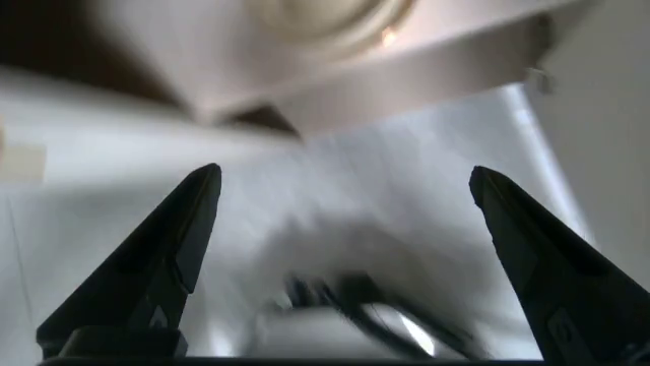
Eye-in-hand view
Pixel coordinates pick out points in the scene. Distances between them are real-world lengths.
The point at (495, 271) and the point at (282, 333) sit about 43 cm from each other.
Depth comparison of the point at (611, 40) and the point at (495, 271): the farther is the point at (495, 271).
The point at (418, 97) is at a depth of 58 cm.
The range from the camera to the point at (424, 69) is 57 cm.
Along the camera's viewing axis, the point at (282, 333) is 55 cm out.
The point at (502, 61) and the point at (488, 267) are 39 cm apart.
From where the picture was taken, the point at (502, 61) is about 53 cm away.
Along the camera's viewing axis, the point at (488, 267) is 67 cm out.
